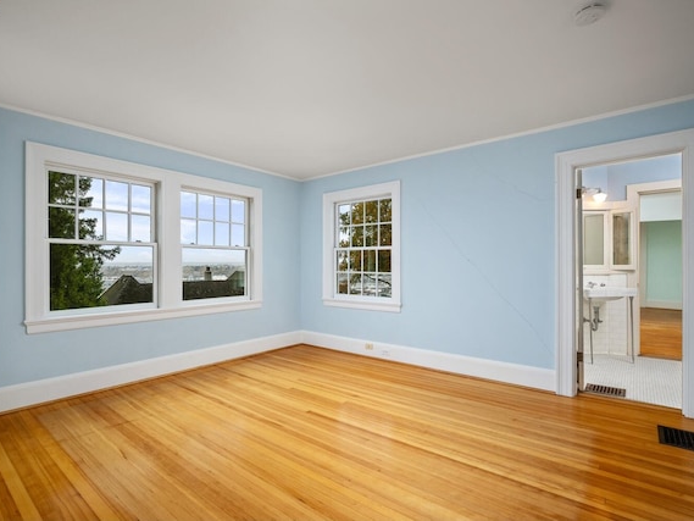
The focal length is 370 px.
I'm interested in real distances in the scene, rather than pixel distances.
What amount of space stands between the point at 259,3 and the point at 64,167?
2.77 meters

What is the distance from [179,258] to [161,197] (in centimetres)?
73

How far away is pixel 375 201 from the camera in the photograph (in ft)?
16.9

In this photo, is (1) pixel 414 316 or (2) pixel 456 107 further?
(1) pixel 414 316

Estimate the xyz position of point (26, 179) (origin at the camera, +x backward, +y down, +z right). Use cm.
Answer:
(-312, -71, -284)

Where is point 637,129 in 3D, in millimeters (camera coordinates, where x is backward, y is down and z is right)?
(-3277, -1133, 2514)

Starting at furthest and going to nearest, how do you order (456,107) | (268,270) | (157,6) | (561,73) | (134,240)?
(268,270) > (134,240) > (456,107) > (561,73) > (157,6)

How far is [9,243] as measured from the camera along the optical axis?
304cm

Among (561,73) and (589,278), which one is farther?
(589,278)

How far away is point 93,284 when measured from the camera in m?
3.63

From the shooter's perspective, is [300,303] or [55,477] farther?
[300,303]

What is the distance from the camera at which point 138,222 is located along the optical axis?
13.0 feet

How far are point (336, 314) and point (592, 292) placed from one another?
3381 millimetres

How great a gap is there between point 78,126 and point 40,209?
0.88 metres

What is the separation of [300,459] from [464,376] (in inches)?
94.6

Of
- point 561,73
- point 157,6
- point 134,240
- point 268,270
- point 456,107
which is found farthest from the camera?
point 268,270

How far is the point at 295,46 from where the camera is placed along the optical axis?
2.26 metres

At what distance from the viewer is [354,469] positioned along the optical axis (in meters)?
2.24

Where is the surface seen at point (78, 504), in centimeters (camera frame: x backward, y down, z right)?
(-186, 128, -141)

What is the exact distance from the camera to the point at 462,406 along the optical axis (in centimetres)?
326

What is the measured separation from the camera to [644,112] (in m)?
3.25

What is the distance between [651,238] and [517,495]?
10.1 meters

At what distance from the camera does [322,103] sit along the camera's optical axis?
3.08 meters
